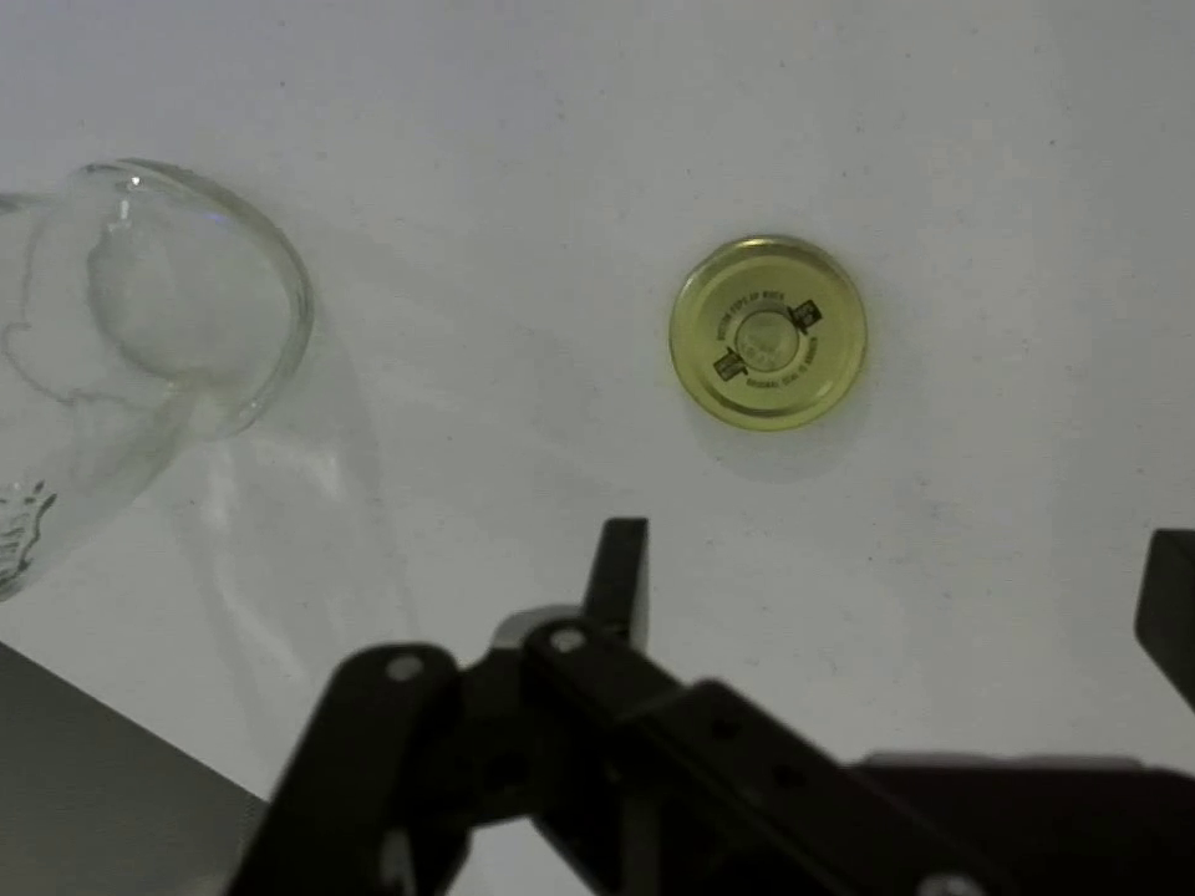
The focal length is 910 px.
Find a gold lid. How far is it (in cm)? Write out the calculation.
Pixel: (768, 315)
Endpoints: (669, 333), (865, 333)
Span in pixels = 865 − 669 = 196 px
True span ≈ 6.4 cm
Distance from the camera = focal length × true span ÷ span in pixels = 910 × 6.4 ÷ 196 = 29.7 cm
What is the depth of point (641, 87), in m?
0.279
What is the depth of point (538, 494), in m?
0.338
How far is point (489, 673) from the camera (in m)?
0.115
